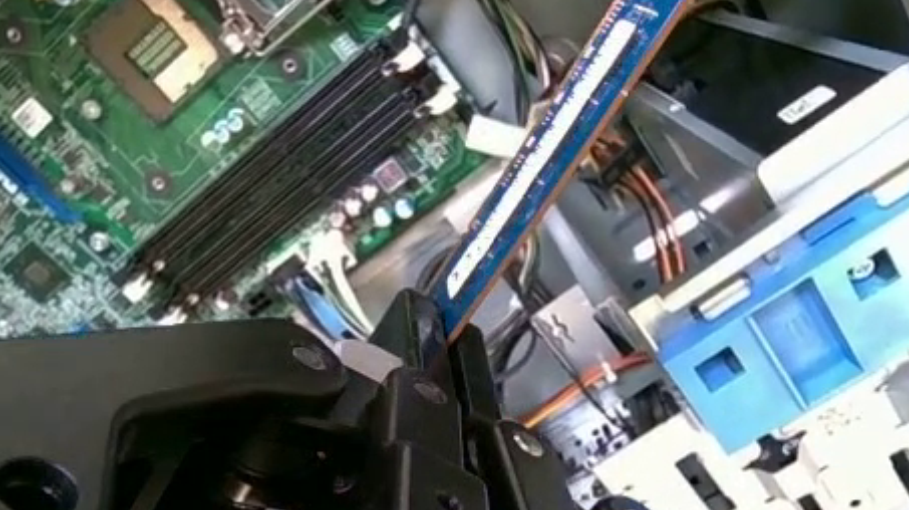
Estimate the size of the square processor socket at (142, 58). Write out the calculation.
Actual size ≈ 3.9 cm
Edges: (118, 84), (187, 14)
Size in the image = √((187 − 118)² + (84 − 14)²) = 98 px
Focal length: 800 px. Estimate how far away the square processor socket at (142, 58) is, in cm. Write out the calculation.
Distance = focal length × actual size ÷ size in the image = 800 × 3.9 ÷ 98 = 31.8 cm
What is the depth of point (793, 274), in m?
0.202
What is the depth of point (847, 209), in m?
0.199
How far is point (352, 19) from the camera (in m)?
0.309
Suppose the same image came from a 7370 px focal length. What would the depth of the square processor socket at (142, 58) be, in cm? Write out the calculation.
Distance = focal length × actual size ÷ size in the image = 7370 × 3.9 ÷ 98 = 293.3 cm
